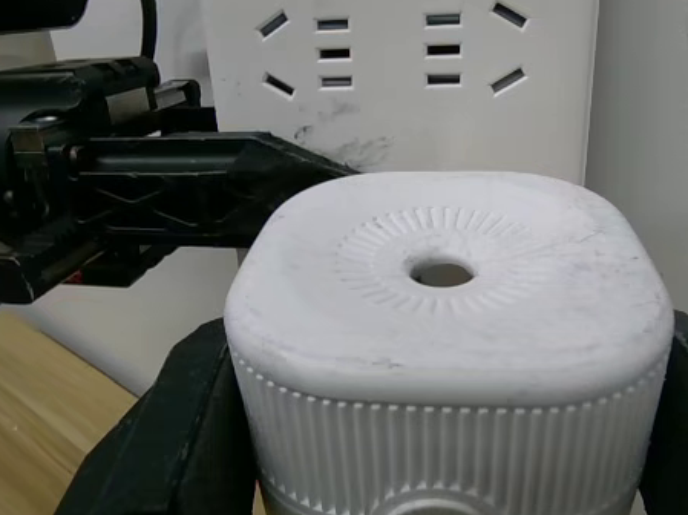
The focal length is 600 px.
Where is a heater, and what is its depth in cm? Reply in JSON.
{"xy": [446, 365], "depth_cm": 6.3}
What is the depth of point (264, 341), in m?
0.067
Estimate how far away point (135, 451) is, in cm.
6.3
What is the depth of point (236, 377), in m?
0.076
